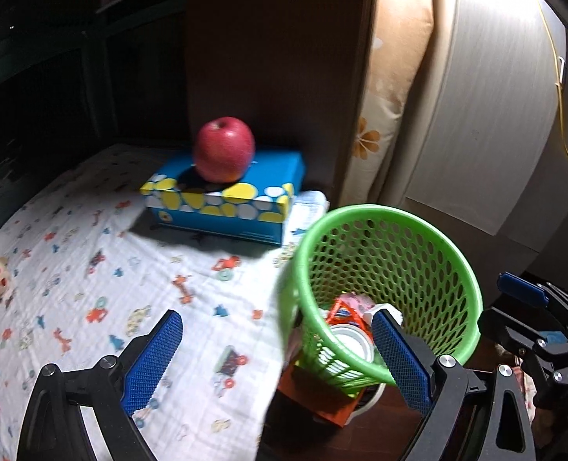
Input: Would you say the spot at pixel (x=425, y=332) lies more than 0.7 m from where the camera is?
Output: No.
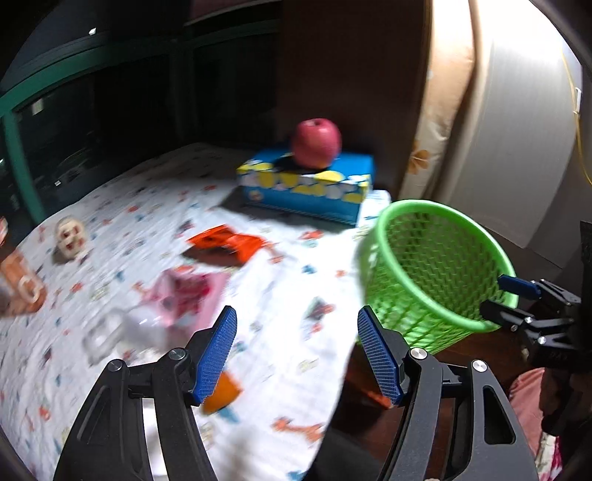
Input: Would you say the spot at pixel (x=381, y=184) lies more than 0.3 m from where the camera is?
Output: Yes.
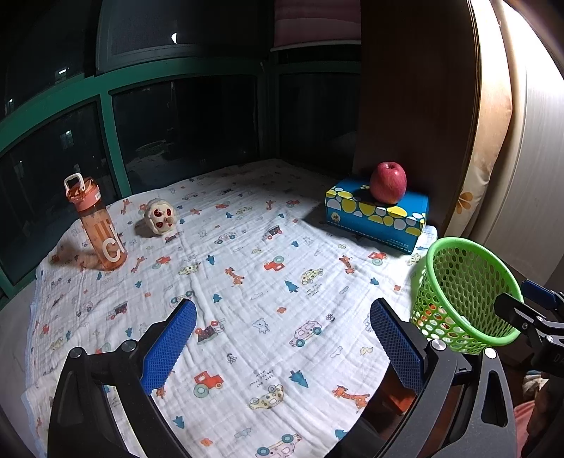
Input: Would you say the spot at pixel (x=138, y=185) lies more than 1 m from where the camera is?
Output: No.
